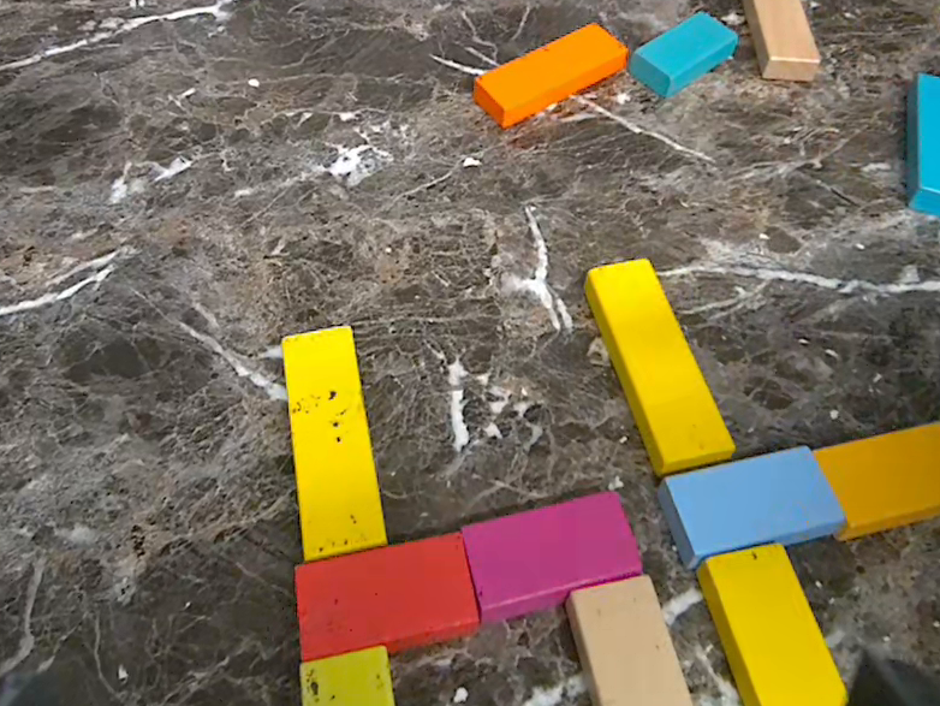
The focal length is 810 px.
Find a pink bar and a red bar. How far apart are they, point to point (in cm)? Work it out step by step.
Pink bar: at (563, 549), depth ≈ 28.6 cm
Red bar: at (394, 599), depth ≈ 27.5 cm
Difference across the image ≈ 6.0 cm
Depth difference = 28.6 - 27.5 = 1.1 cm
Total distance = sqrt(difference across the image^2 + depth difference^2) = sqrt(6.0^2 + 1.1^2) = 6.1 cm
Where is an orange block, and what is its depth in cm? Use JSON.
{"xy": [563, 67], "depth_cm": 45.6}
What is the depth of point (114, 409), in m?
0.333
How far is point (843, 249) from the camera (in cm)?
39.5
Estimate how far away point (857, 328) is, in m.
0.365
